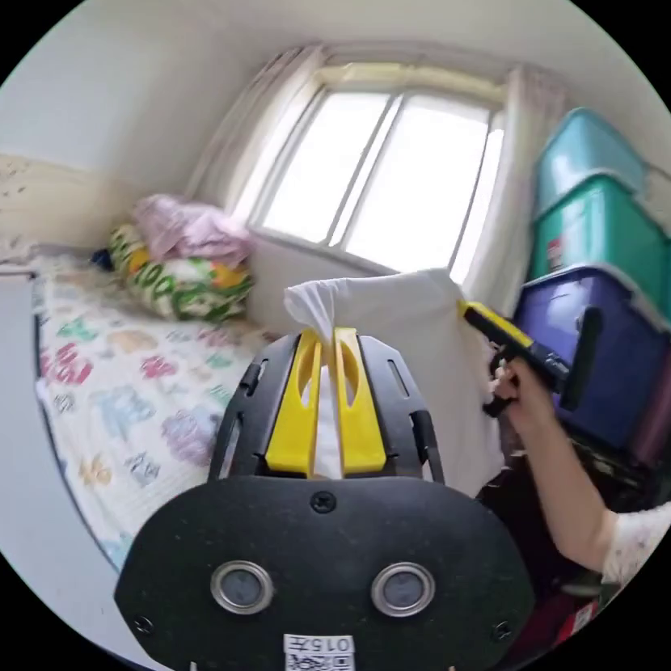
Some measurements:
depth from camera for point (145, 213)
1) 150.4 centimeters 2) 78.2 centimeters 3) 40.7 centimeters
1) 150.4 centimeters
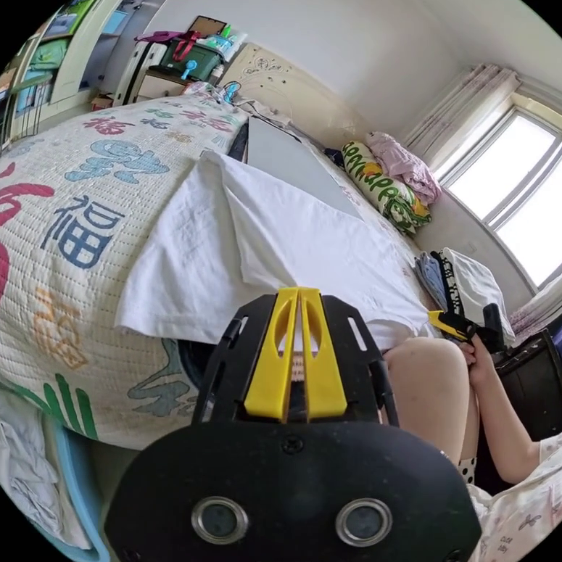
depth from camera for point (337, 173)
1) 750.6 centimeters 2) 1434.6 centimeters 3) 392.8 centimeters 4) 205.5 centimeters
4) 205.5 centimeters
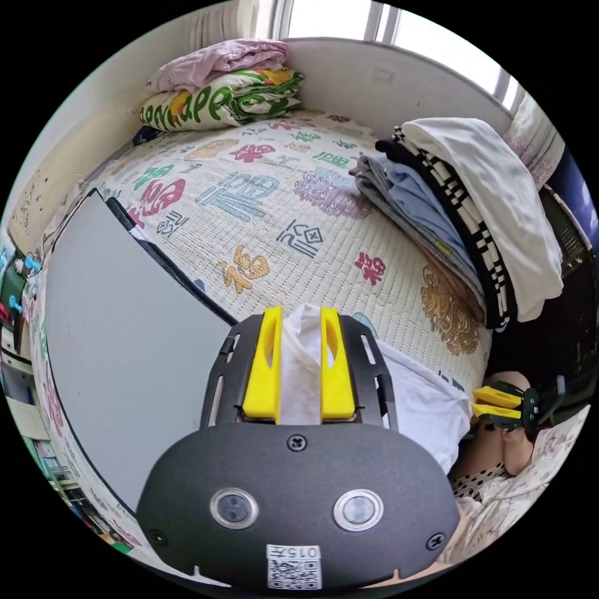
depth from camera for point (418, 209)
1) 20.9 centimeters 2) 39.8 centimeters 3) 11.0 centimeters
2) 39.8 centimeters
